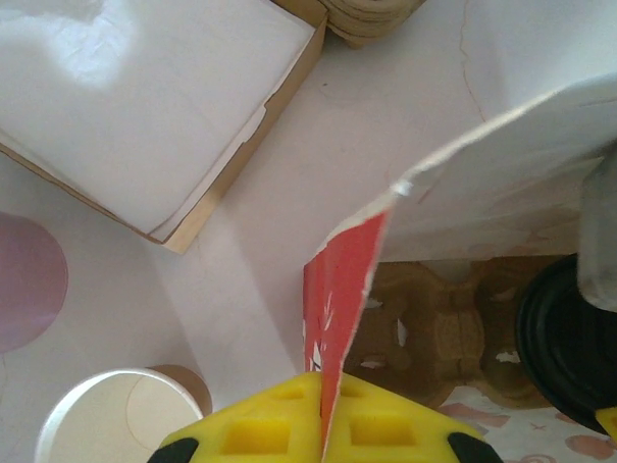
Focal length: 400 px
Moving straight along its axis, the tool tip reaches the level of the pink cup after 145 mm.
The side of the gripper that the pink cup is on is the left.
